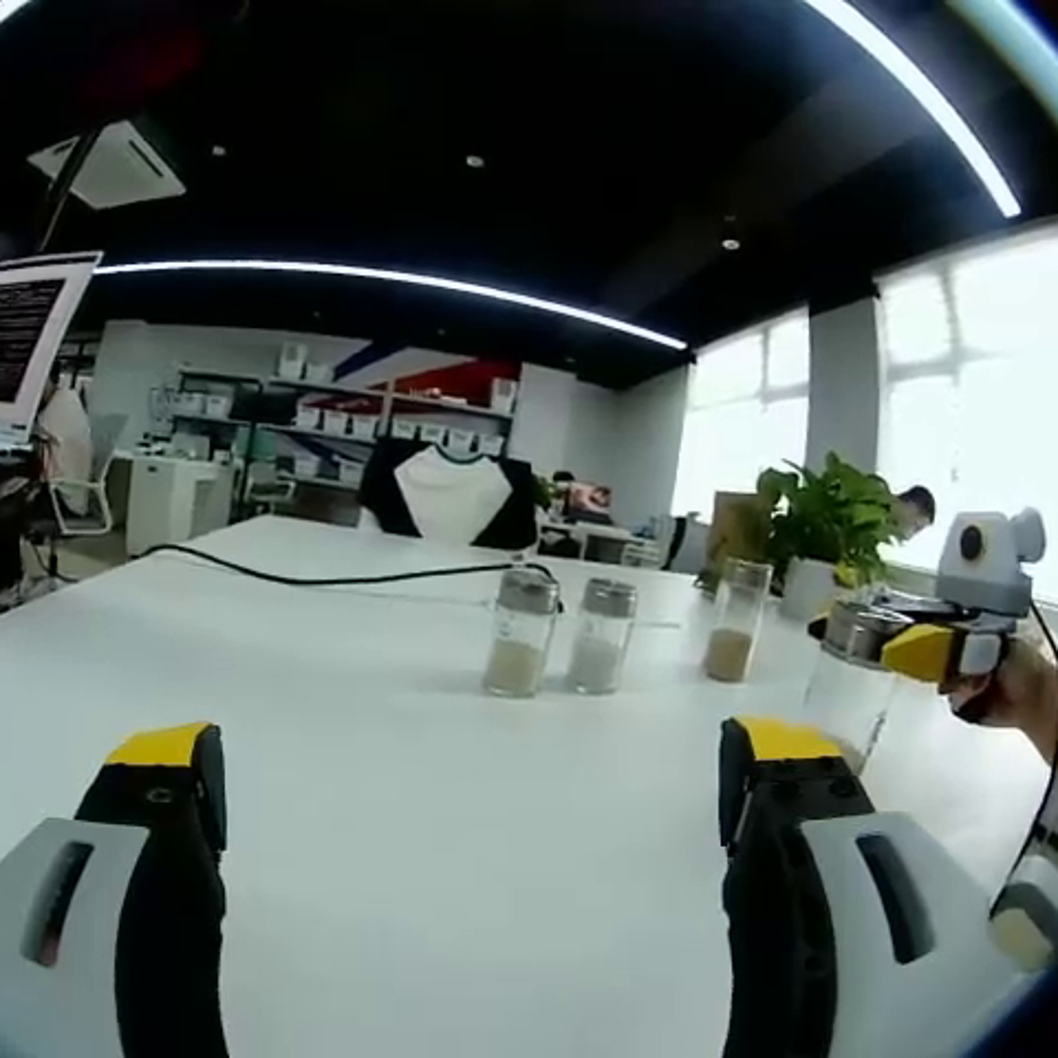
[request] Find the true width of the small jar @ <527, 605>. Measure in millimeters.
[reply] Something like 42 mm.
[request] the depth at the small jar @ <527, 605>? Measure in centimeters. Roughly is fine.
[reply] The depth is 33 cm.
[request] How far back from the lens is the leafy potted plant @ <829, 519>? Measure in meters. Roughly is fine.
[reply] Approximately 0.76 m.
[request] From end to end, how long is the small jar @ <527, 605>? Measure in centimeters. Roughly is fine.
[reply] Maybe 9 cm.
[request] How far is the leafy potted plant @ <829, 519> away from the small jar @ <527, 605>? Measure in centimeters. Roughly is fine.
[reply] approx 82 cm
